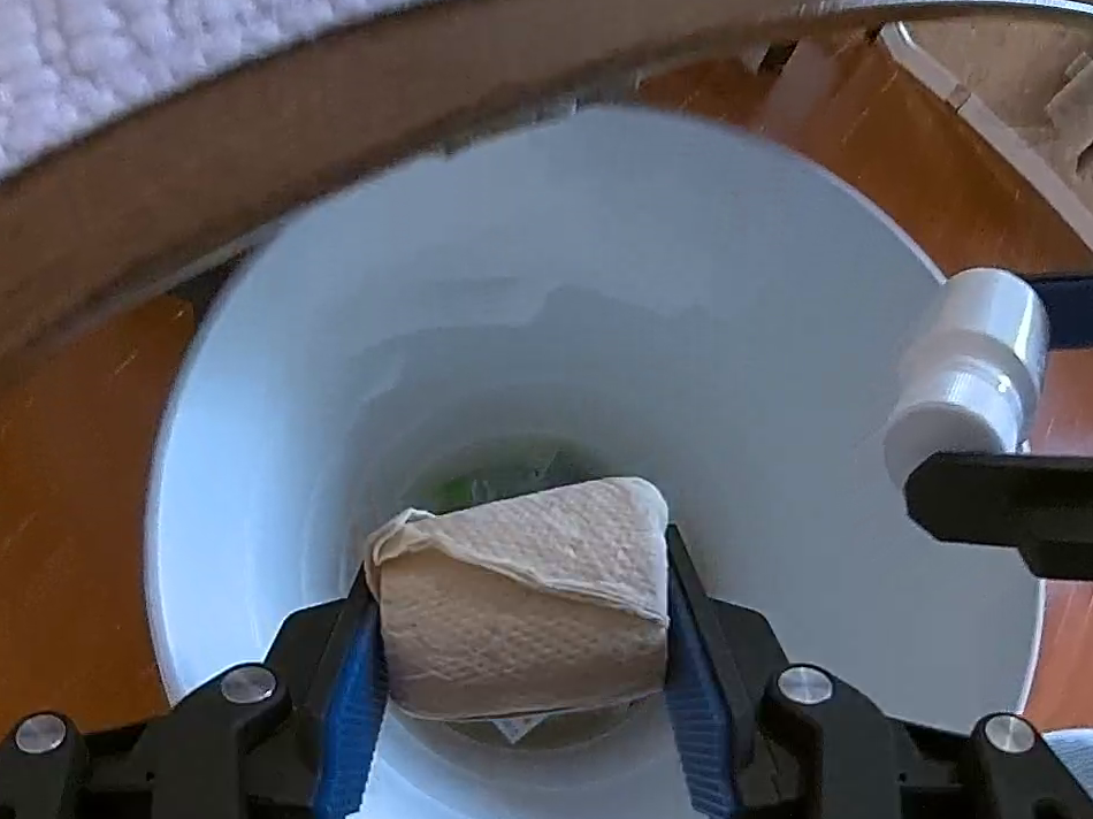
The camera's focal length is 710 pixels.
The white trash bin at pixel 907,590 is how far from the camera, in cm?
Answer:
23.4 cm
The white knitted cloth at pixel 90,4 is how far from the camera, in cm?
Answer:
9.9 cm
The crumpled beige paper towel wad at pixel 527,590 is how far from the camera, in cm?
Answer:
8.5 cm
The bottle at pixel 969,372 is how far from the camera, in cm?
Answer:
9.9 cm
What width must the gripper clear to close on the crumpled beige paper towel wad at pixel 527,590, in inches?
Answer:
1.5 in
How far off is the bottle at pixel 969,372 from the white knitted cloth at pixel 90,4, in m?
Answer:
0.168 m
